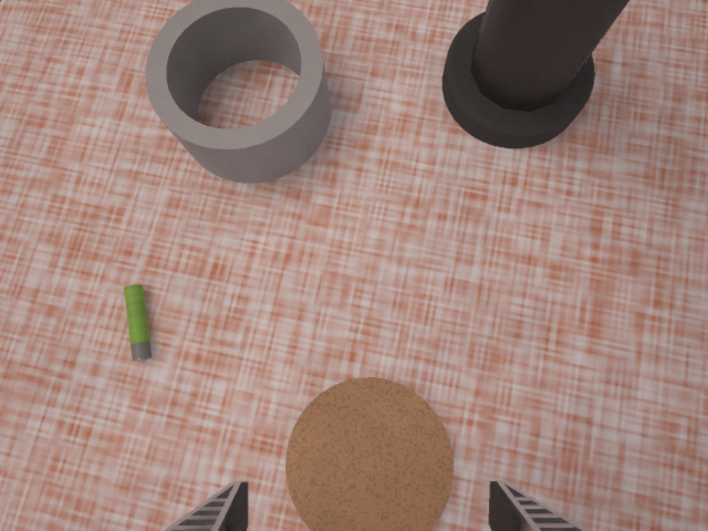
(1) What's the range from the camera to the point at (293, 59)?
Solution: 29.7 centimeters
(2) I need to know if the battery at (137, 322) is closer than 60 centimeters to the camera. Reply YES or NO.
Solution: YES
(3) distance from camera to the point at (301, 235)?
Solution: 29.0 centimeters
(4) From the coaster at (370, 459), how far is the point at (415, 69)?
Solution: 24.3 centimeters
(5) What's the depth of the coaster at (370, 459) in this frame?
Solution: 25.8 centimeters
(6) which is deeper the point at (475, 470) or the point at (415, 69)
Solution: the point at (415, 69)
